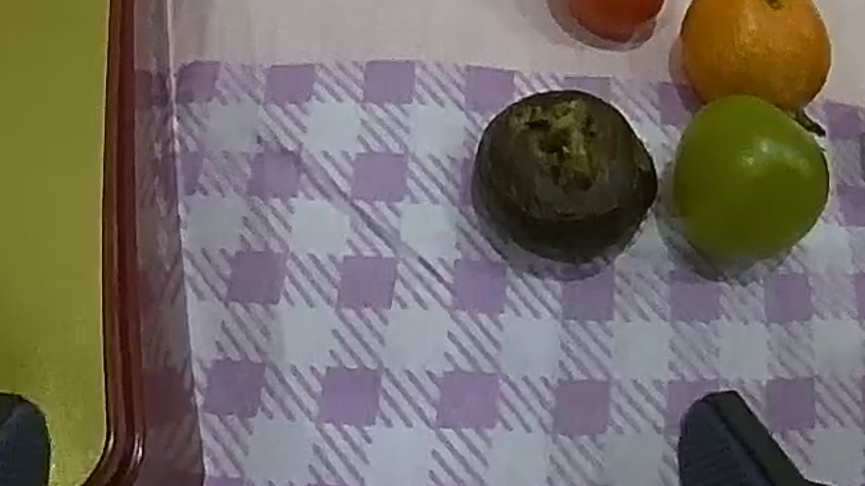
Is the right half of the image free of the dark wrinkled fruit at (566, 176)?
no
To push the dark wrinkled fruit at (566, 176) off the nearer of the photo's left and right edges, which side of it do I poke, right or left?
left
